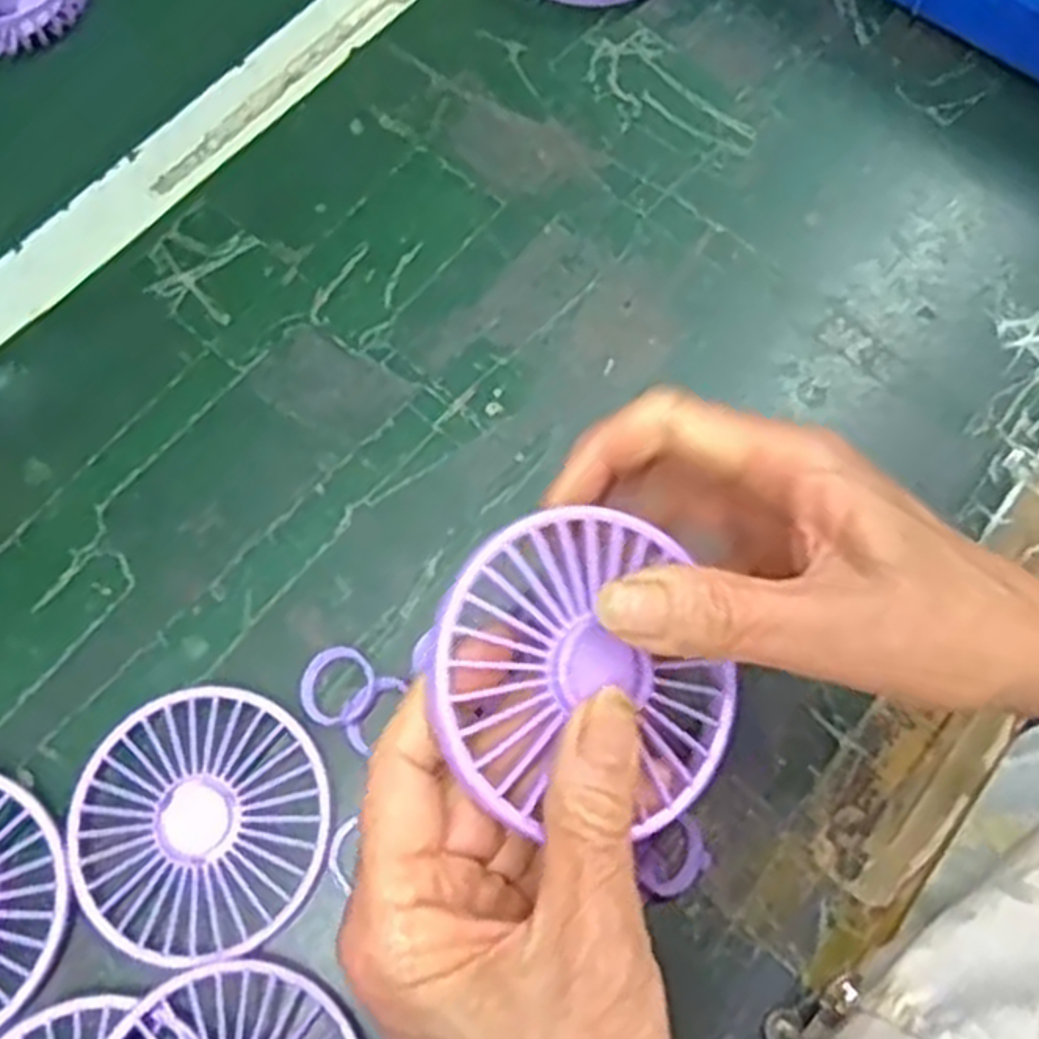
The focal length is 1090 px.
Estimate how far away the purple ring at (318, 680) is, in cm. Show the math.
Edge pixels: (338, 645), (337, 727)
Real size ≈ 3.0 cm
Apparent size = sqrt((338 - 337)^2 + (727 - 645)^2) = 82 px
Depth = focal length * real size / apparent size = 1090 * 3.0 / 82 = 39.9 cm
